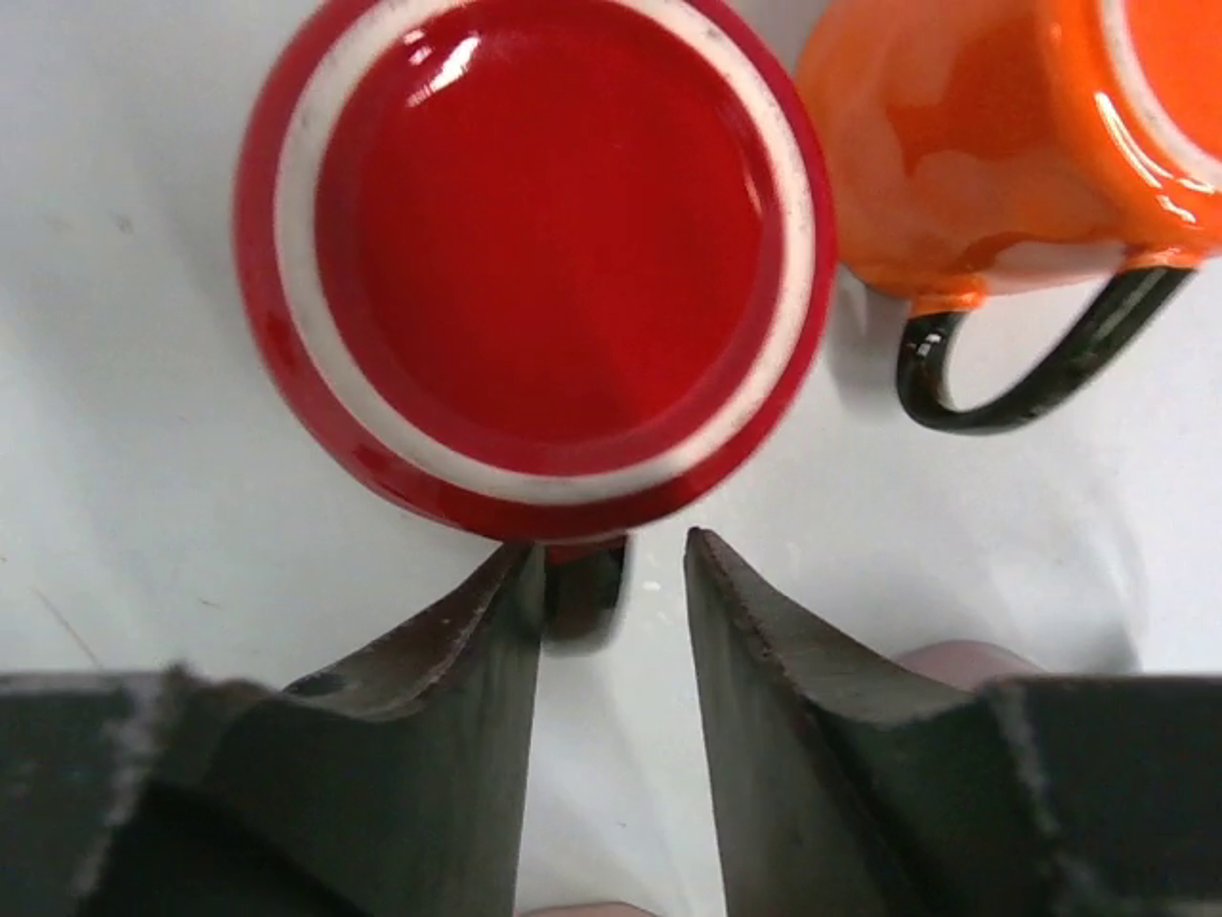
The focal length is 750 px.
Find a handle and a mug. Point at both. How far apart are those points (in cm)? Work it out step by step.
Handle: at (1127, 304), depth ~ 13.2 cm
Mug: at (537, 234), depth ~ 12.0 cm
Gap in the image plane ~ 10.4 cm
Depth gap = 13.2 - 12.0 = 1.2 cm
Distance = sqrt(gap in the image plane**2 + depth gap**2) = sqrt(10.4**2 + 1.2**2) = 10.5 cm
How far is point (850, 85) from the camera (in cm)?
15.8
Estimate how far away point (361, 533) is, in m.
0.18
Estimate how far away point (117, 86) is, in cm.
15.5
